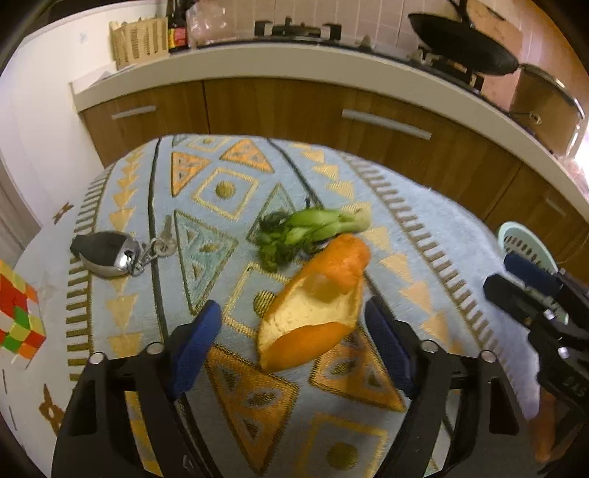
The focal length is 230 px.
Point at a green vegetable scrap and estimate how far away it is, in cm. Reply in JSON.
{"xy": [313, 229], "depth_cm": 14.0}
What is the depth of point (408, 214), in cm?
18.4
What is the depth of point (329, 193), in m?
0.18
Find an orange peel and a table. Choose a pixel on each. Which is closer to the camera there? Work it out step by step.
Orange peel: at (316, 305), depth ≈ 10.5 cm
Table: at (441, 235), depth ≈ 17.8 cm
Comparison: 10.5 < 17.8
Closer: orange peel
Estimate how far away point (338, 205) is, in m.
0.18
